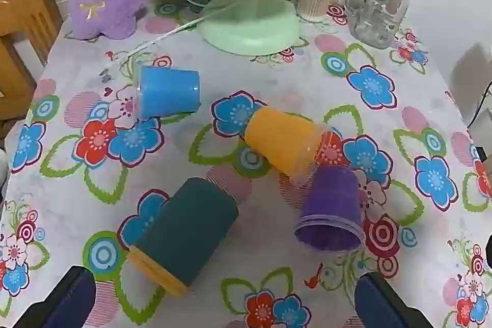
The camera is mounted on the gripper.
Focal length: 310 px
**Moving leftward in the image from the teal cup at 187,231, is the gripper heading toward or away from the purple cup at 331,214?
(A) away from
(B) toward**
A

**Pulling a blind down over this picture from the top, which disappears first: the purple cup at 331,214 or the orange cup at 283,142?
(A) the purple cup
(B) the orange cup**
B

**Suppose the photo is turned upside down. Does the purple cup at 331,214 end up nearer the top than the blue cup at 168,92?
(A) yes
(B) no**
A

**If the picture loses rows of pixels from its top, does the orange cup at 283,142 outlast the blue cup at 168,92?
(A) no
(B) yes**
B

